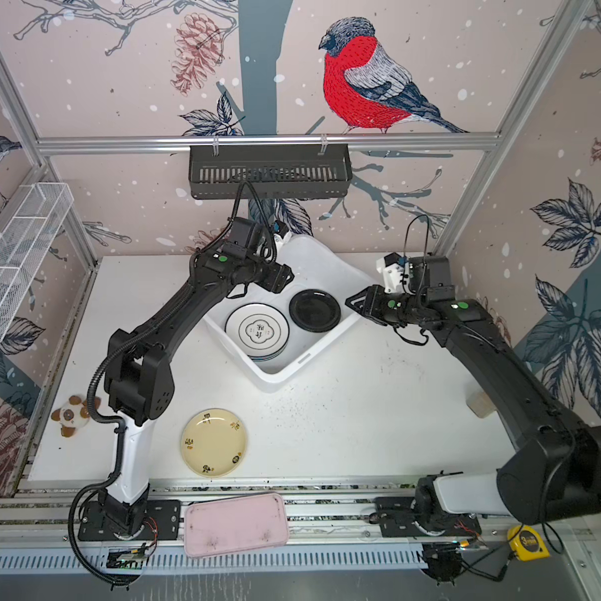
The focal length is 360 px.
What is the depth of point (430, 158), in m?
1.000
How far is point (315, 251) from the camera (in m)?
1.073
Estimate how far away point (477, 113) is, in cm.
90.4
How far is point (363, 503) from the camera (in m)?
0.777
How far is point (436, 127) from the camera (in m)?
0.938
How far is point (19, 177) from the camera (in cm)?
92.8
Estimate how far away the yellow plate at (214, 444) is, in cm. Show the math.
Real size ≈ 14.7 cm
Edges: (200, 414), (229, 473)
Apparent size = √((229 − 200)² + (473 − 414)²) = 66 px
Distance from the camera = focal length × real size / apparent size = 360 × 14.7 / 66 = 80.2 cm
